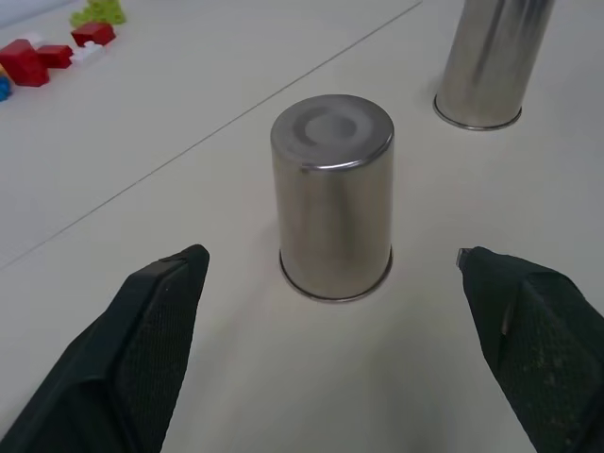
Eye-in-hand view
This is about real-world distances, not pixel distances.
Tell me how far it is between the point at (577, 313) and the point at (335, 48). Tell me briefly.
Around 33.6 cm, point to point.
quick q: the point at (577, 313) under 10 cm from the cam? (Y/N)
Y
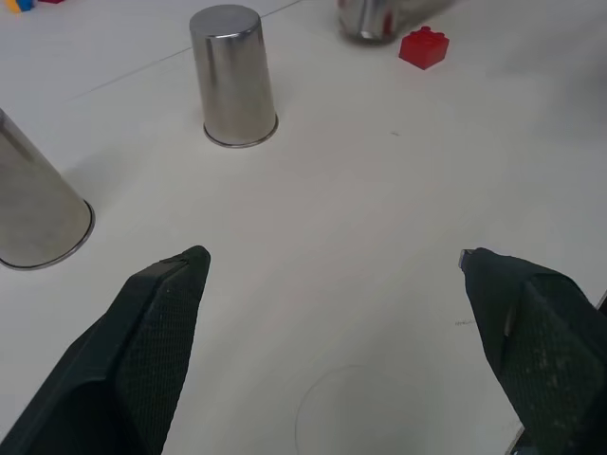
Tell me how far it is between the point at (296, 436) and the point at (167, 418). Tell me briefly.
Around 11.1 cm, point to point.
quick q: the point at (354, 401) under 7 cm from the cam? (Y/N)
N
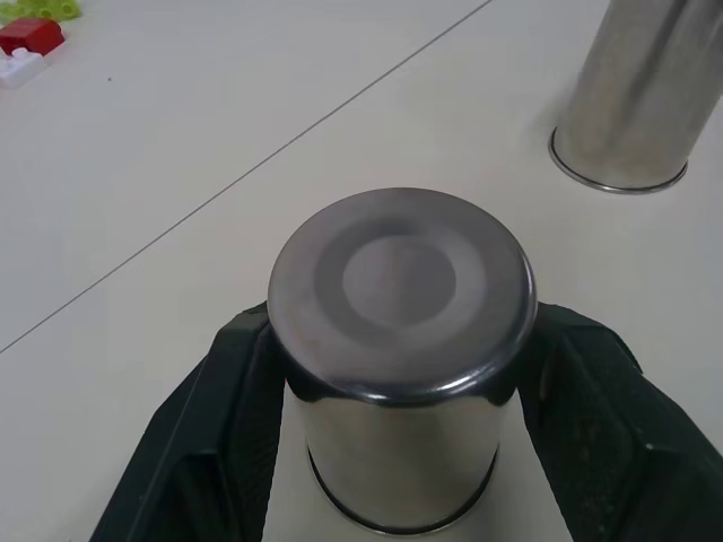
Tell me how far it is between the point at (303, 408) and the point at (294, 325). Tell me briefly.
Around 1.6 cm, point to point.
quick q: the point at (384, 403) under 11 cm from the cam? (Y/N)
Y
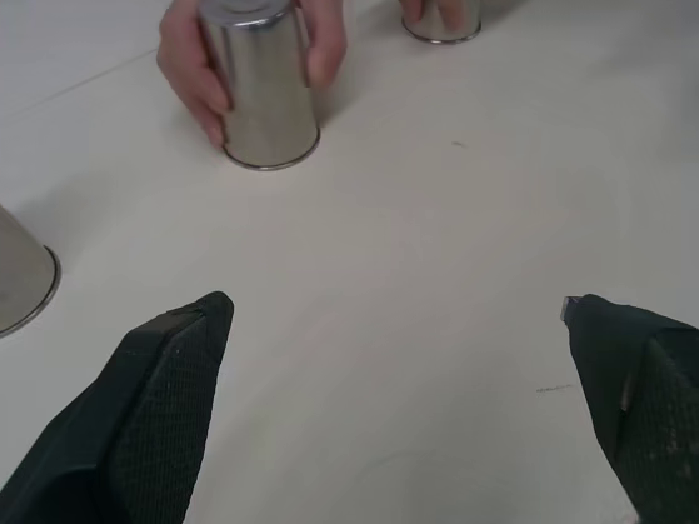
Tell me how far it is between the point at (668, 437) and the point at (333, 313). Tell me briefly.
Around 16.1 cm, point to point.
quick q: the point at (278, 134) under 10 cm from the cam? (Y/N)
N
